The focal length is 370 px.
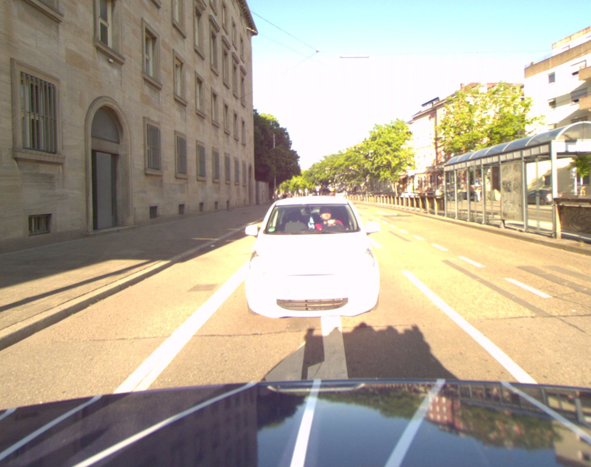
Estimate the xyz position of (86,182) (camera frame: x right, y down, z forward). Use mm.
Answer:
(-6583, -1677, 11913)

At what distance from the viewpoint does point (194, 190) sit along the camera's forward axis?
21890mm

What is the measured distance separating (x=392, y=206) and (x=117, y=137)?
873 inches

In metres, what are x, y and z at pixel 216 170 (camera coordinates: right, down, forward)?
(-5.56, -4.54, 25.94)

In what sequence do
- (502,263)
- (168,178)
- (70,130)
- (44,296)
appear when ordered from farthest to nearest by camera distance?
(168,178) → (70,130) → (502,263) → (44,296)

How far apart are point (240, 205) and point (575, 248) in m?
28.4

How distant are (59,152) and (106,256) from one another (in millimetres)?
3640

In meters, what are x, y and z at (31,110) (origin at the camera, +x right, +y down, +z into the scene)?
(-6.93, -3.27, 9.79)

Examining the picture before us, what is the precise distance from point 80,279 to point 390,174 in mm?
62670

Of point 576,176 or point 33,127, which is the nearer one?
point 33,127

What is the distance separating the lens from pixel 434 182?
61.5 meters

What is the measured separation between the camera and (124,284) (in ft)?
23.2

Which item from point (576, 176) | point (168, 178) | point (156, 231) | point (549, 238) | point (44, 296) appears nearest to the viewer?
point (44, 296)

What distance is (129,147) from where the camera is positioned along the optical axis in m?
14.4

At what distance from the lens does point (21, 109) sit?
367 inches

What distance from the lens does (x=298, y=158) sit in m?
62.1

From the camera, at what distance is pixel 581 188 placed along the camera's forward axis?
34.5m

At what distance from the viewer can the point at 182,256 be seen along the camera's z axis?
9.84 meters

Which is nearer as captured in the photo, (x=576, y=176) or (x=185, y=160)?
(x=185, y=160)

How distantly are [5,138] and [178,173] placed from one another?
35.6ft

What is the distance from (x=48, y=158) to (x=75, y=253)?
2905 millimetres

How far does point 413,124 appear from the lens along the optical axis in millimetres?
68324

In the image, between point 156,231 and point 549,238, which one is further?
point 156,231
